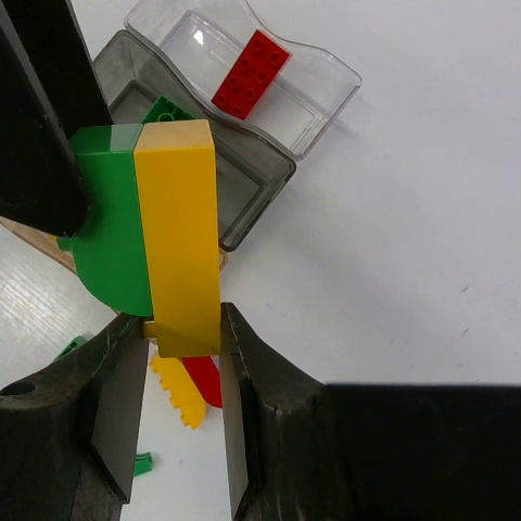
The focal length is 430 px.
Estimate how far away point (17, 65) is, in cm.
7.8
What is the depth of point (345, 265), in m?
0.37
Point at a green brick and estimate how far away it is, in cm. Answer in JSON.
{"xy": [161, 111], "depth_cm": 34.6}
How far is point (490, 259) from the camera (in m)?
0.37
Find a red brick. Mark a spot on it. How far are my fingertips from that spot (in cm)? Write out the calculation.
Where the fingertips would meet: pixel (183, 311), depth ~ 14.9 cm
Red brick: pixel (249, 71), depth ~ 32.7 cm
Forward = object depth - fingertip depth = 32.7 - 14.9 = 17.8 cm
Right of the fingertips ~ 4.4 cm
Down from the fingertips ~ -16.3 cm
Distance = sqrt(forward**2 + right**2 + down**2) = sqrt(17.8**2 + 4.4**2 + (-16.3)**2) = 24.5 cm
